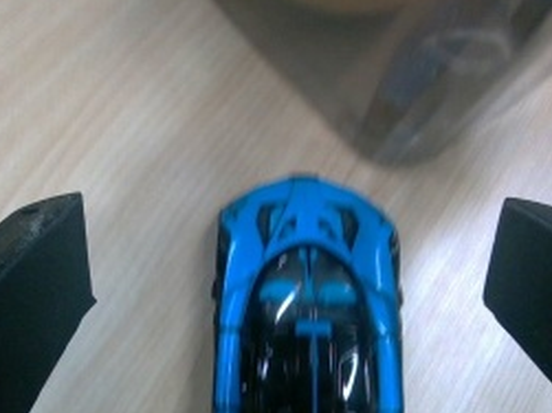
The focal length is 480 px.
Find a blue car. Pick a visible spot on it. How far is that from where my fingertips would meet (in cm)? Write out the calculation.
Where the fingertips would meet: pixel (284, 236), depth ≈ 11.4 cm
Blue car: pixel (306, 396), depth ≈ 15.0 cm
Forward = object depth - fingertip depth = 15.0 - 11.4 = 3.6 cm
Right of the fingertips ≈ 1.0 cm
Down from the fingertips ≈ 5.3 cm
Distance = √(forward² + right² + down²) = √(3.6² + 1.0² + 5.3²) = 6.5 cm
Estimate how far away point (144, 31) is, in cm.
23.7
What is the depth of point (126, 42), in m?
0.235
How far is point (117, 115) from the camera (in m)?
0.220
